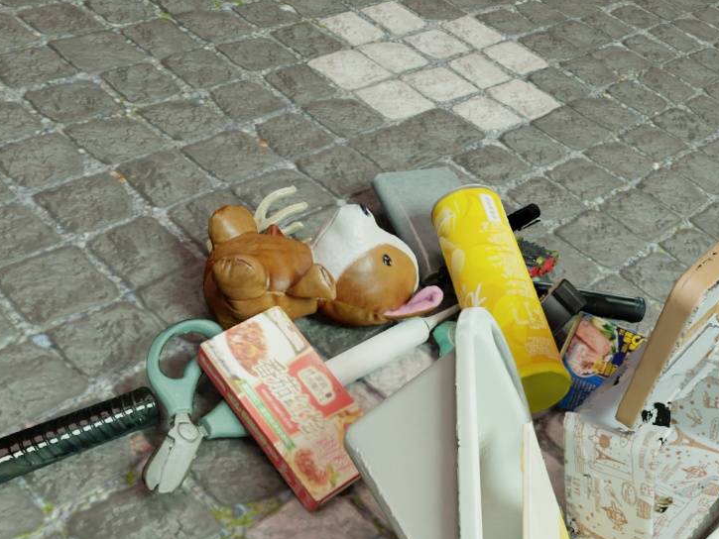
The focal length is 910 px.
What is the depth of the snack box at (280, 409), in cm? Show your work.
Opposite edges: (230, 327), (351, 483)
True size across the view ≈ 15.2 cm
Size in pixels = √((351 - 230)² + (483 - 327)²) = 197 px
Depth = focal length × true size / size in pixels = 910 × 15.2 / 197 = 70.2 cm
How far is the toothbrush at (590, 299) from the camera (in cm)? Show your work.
Opposite edges: (430, 273), (645, 314)
True size across the view ≈ 21.6 cm
Size in pixels = √((645 - 430)² + (314 - 273)²) = 219 px
Depth = focal length × true size / size in pixels = 910 × 21.6 / 219 = 89.8 cm
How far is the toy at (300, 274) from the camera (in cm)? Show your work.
Opposite edges: (203, 287), (445, 287)
True size across the view ≈ 21.3 cm
Size in pixels = 445 - 203 = 242 px
Depth = focal length × true size / size in pixels = 910 × 21.3 / 242 = 80.1 cm
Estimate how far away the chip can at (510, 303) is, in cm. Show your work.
Opposite edges: (455, 190), (540, 412)
True size across the view ≈ 21.0 cm
Size in pixels = √((540 - 455)² + (412 - 190)²) = 238 px
Depth = focal length × true size / size in pixels = 910 × 21.0 / 238 = 80.3 cm
